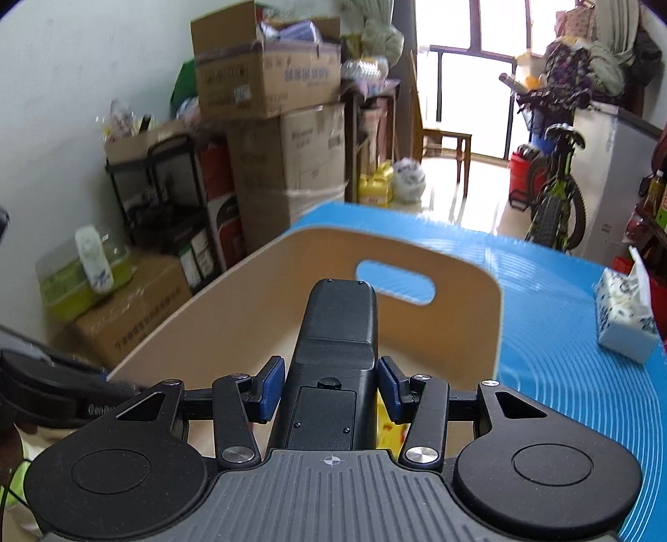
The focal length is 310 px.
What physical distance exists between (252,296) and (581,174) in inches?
71.07

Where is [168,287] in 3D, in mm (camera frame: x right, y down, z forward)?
(-532, -19, 910)

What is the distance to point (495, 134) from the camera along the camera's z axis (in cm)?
249.0

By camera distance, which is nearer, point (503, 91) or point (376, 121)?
point (376, 121)

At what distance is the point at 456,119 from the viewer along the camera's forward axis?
2556 mm

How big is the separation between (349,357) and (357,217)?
1.606ft

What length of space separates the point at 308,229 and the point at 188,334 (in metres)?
0.151

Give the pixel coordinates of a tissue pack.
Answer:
(625, 317)

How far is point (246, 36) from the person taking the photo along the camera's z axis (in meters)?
0.595

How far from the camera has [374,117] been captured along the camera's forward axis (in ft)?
4.754

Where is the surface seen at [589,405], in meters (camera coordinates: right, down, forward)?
(0.281, 0.123, 0.240)

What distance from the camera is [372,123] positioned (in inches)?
57.59

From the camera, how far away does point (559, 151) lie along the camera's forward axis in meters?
0.684

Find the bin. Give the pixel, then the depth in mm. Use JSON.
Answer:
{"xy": [496, 334], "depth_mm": 187}

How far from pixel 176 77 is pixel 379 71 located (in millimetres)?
973

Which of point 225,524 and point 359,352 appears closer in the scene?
point 225,524

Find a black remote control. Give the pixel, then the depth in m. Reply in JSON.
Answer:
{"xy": [336, 342], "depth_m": 0.136}

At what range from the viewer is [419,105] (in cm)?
165.4

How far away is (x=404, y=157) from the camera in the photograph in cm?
191.5

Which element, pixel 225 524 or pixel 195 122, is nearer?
pixel 225 524
